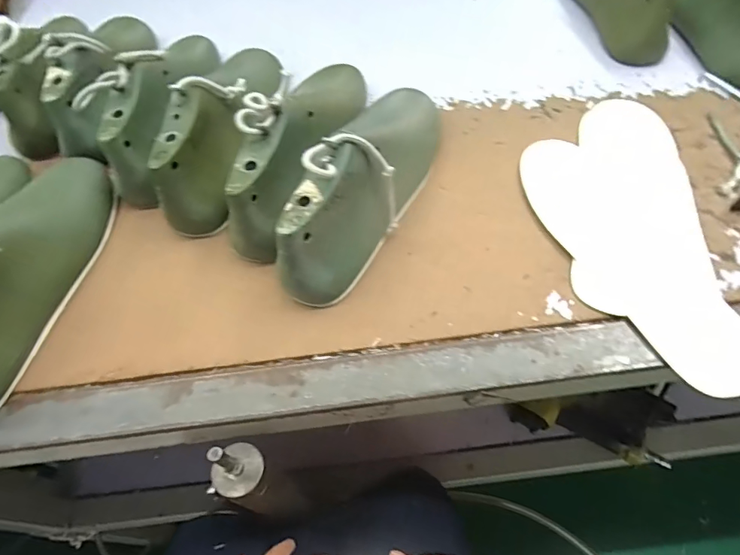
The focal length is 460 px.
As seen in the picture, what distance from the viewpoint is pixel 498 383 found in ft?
1.061

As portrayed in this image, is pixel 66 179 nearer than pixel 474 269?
No

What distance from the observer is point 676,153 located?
425 millimetres

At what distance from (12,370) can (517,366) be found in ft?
1.235

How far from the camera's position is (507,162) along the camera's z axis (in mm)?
439

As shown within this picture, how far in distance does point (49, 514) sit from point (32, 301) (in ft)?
1.398

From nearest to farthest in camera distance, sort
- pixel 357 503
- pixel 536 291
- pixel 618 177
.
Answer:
pixel 536 291 < pixel 618 177 < pixel 357 503

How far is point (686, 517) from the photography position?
0.895 meters

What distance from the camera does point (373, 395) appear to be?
1.076ft

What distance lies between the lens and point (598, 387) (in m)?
0.320

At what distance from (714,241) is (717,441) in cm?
44.2

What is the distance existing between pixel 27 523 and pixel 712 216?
85.2 cm

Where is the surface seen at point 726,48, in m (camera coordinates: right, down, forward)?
(0.376, -0.242, 0.483)

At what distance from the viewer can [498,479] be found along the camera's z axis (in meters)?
0.635

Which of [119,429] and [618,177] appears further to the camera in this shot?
[618,177]

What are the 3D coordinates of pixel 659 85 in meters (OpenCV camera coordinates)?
(0.308, -0.204, 0.487)

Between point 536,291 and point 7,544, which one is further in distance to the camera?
point 7,544

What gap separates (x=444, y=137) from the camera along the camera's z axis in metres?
0.462

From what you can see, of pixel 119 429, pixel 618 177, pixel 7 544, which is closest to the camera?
pixel 119 429

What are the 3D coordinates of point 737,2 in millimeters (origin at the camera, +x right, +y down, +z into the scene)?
(380, -285, 474)

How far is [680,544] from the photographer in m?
0.882

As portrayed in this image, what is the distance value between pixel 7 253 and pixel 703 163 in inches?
23.52

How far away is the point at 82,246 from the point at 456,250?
33.2cm
